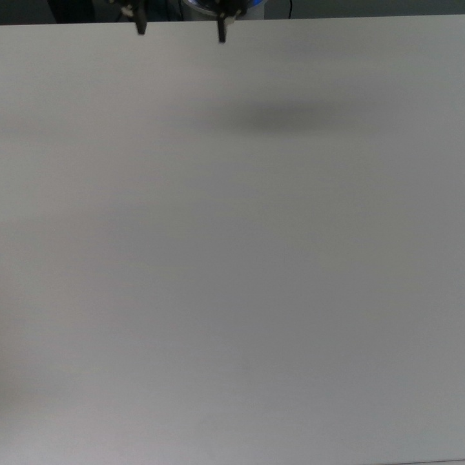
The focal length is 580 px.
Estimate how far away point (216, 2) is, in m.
0.601
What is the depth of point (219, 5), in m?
0.605
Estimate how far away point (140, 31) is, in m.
0.650
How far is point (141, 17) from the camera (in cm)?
64.0
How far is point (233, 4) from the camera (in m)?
0.598
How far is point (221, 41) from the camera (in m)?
0.648
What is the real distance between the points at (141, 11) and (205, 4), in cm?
8.6
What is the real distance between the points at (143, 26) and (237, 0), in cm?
12.6
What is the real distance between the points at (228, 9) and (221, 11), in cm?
0.9
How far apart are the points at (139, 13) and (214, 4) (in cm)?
9.2
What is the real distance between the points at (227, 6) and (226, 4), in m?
0.003
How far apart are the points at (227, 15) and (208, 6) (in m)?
0.024
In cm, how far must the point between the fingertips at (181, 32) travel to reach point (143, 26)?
4.4
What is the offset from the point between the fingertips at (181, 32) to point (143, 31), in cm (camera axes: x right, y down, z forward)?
-4.3, 0.0, -0.5
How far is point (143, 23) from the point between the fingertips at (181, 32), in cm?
4.4
